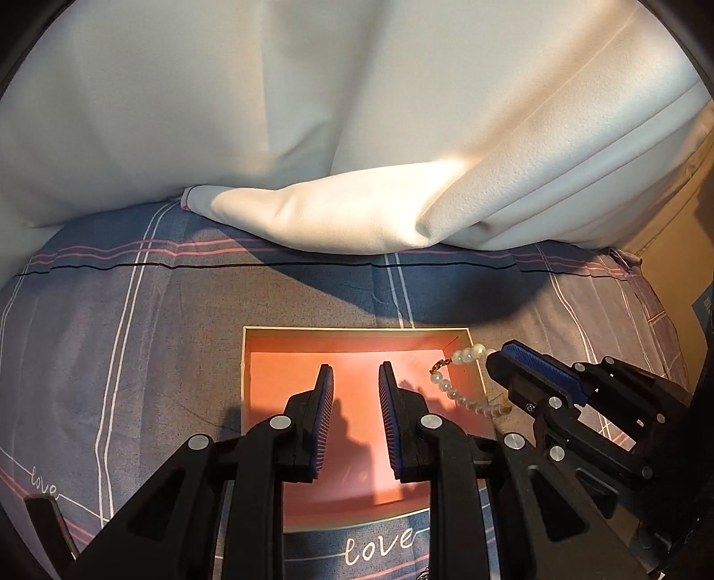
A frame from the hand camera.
Is the gap between the camera and the spot at (279, 115) smaller than 120 millimetres? Return JSON.
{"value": false}
Is the gap between the camera and the spot at (302, 209) smaller than 300 millimetres? Return JSON.
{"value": true}
Is the gap between the camera and the spot at (521, 341) smaller than 500 millimetres? Return JSON.
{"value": true}
